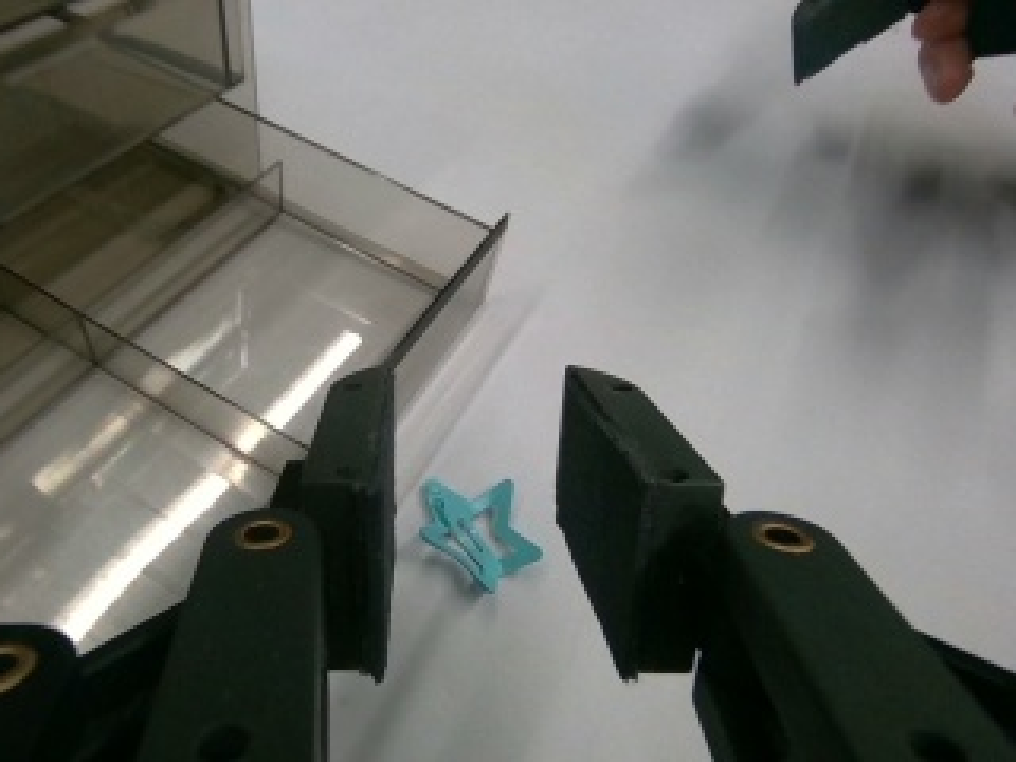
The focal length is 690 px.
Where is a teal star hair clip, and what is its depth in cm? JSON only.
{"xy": [477, 534], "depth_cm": 14.6}
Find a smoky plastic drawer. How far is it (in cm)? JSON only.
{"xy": [223, 347], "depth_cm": 17.1}
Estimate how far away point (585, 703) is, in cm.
12.9
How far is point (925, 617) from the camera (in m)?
0.149
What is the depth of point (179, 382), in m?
0.146
